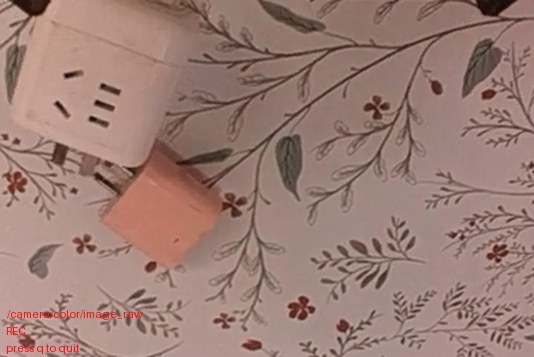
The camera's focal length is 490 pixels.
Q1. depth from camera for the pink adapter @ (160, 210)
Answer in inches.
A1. 9 inches

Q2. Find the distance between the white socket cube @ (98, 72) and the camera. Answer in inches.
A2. 6 inches

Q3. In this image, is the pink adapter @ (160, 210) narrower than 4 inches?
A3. yes

